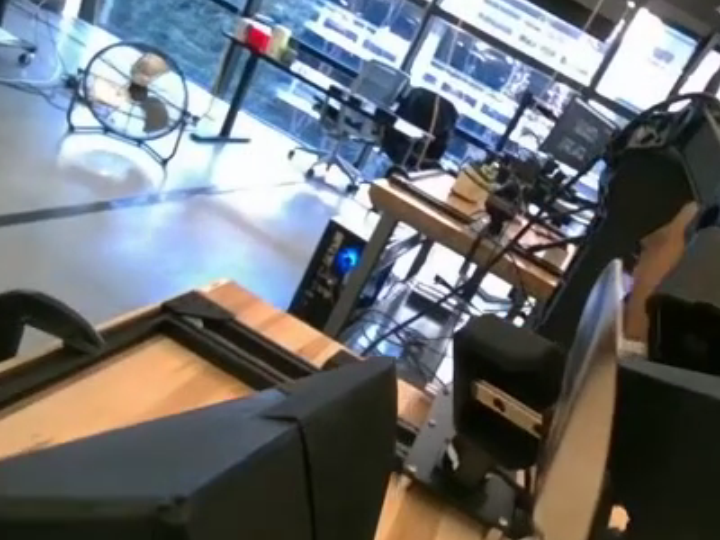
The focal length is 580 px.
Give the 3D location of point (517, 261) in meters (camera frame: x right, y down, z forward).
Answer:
(0.502, -0.026, 1.803)

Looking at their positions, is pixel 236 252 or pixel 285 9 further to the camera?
pixel 285 9

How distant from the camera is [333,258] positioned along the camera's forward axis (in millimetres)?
2623

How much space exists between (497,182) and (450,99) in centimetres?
272.3

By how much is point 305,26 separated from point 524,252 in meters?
3.509

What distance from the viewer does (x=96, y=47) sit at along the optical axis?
4.516 metres

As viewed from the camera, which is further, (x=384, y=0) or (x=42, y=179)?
(x=384, y=0)

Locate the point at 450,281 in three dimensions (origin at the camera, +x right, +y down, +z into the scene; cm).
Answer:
(49.1, 6.3, 307.2)

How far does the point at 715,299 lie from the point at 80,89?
4.088 metres

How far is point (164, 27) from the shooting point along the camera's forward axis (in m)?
4.675

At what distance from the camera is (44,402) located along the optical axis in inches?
20.31

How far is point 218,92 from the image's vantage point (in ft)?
15.335

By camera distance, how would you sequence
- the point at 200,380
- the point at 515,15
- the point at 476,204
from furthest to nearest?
the point at 515,15, the point at 476,204, the point at 200,380

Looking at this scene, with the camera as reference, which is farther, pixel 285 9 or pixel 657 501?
pixel 285 9

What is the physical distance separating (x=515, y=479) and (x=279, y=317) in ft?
1.227

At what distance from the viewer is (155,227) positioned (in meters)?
2.885

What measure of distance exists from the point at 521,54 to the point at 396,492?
4424 millimetres

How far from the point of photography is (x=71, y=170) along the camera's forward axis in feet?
9.942

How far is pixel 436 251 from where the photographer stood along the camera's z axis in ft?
10.706

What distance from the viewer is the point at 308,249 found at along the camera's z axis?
3.488 m

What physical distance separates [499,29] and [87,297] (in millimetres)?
3595

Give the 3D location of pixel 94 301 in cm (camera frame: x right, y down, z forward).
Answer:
(-91.0, 11.1, 216.9)

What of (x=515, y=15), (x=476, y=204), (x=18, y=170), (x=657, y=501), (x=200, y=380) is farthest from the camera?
(x=515, y=15)
